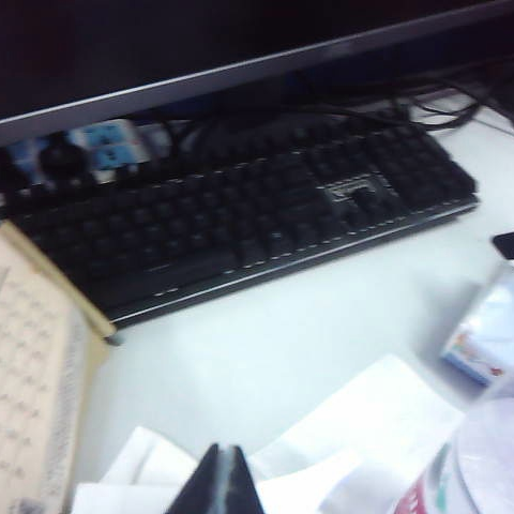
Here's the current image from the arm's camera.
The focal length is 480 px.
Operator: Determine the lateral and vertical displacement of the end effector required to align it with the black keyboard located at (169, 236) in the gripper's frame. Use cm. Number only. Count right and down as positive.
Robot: [-7, 9]
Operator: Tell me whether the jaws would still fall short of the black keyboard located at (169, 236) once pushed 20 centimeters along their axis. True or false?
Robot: true
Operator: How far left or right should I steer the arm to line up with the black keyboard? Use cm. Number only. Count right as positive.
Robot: -7
